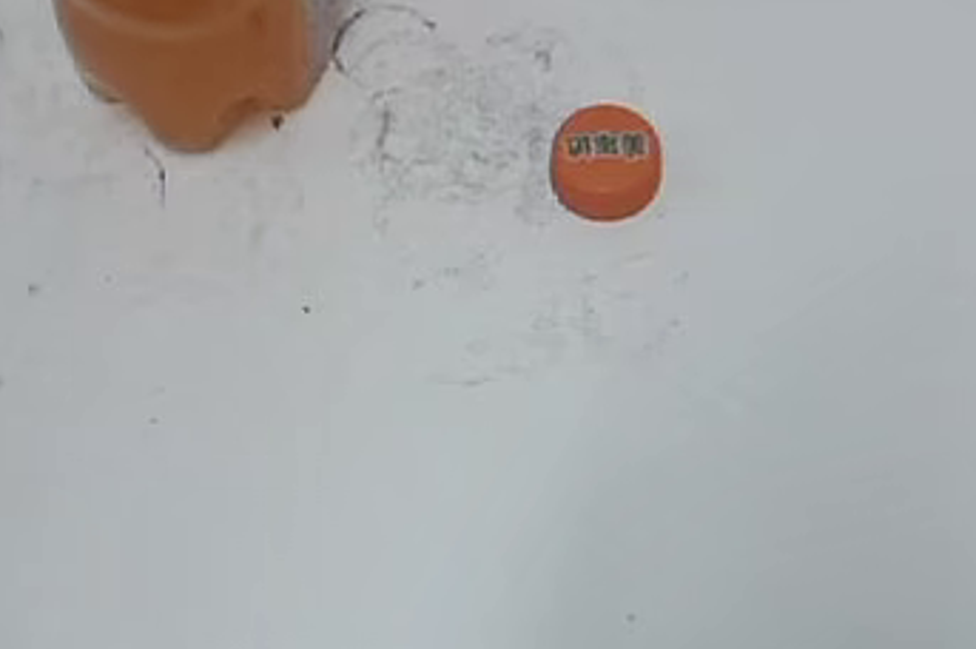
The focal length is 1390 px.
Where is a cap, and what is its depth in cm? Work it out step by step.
Location: (607, 163)
Edge pixels: (606, 103), (606, 220)
Size in pixels = 220 − 103 = 117 px
Physical size ≈ 3.1 cm
Depth = focal length × physical size / size in pixels = 1390 × 3.1 / 117 = 36.8 cm
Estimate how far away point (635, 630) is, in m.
0.313
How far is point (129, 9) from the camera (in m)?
0.317
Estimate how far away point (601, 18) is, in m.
0.381
